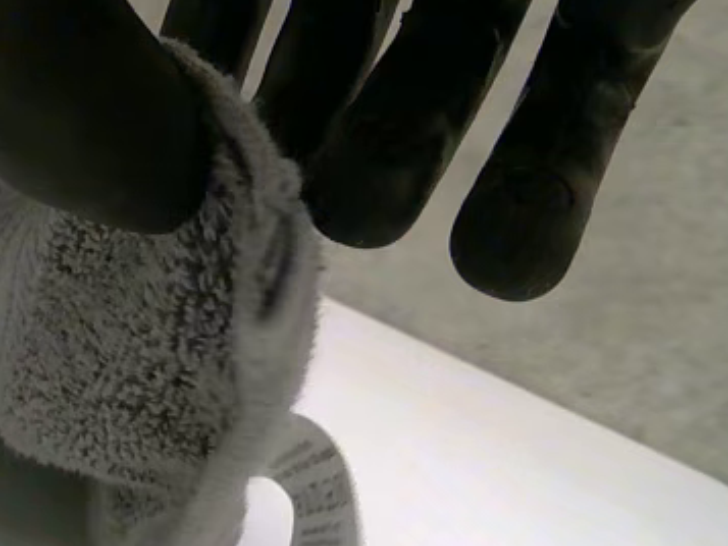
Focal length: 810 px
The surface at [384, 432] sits 48.3 centimetres from the camera.
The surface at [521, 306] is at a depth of 70.1 centimetres.
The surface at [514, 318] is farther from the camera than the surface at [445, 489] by 26.6 centimetres.
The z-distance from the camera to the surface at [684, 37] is 64.7 centimetres.
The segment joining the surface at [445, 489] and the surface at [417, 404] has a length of 12.2 centimetres.
